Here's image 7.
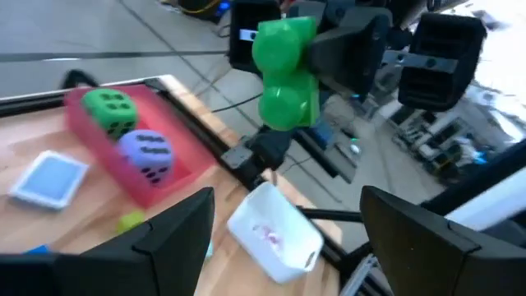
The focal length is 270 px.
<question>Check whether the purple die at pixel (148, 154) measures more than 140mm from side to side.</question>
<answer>no</answer>
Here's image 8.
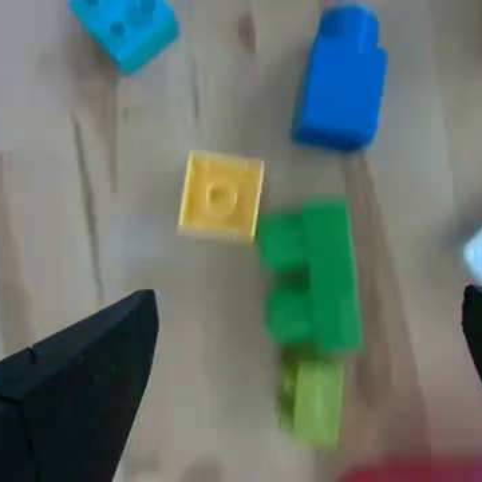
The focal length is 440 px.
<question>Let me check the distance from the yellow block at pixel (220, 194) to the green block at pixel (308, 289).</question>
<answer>54mm</answer>
